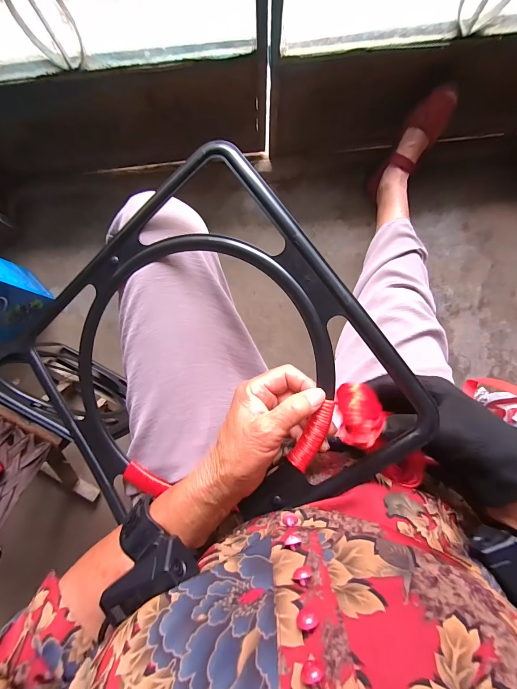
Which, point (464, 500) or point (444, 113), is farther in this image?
point (444, 113)

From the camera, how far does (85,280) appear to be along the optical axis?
0.33m

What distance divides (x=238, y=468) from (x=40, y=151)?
96.5cm

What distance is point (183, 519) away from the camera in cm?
25.0

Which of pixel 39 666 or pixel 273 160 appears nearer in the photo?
pixel 39 666

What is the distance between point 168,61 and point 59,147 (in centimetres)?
41.5

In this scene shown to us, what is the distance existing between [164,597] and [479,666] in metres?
0.17

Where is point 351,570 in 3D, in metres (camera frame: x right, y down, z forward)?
(0.059, 0.143, 0.194)

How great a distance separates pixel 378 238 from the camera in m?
0.67

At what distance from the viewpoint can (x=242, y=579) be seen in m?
0.20

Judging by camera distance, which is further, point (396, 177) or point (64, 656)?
point (396, 177)

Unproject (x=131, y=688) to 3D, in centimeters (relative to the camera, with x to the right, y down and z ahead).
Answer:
(-6.6, 17.9, 16.0)

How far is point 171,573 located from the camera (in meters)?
0.21

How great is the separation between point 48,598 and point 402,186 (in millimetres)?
881

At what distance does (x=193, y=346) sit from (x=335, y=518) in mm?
199

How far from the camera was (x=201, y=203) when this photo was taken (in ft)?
2.82

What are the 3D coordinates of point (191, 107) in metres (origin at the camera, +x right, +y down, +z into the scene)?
(-0.156, -0.552, 0.715)

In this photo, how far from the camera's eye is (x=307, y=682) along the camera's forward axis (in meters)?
0.15

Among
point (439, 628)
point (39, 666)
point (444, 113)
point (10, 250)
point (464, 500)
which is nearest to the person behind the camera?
point (439, 628)

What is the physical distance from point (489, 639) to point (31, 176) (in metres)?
1.12

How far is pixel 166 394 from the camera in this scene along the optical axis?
1.002 ft

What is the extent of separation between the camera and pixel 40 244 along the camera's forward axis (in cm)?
86.4

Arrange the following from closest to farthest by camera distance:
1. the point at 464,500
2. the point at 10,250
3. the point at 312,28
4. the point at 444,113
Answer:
the point at 464,500
the point at 312,28
the point at 444,113
the point at 10,250
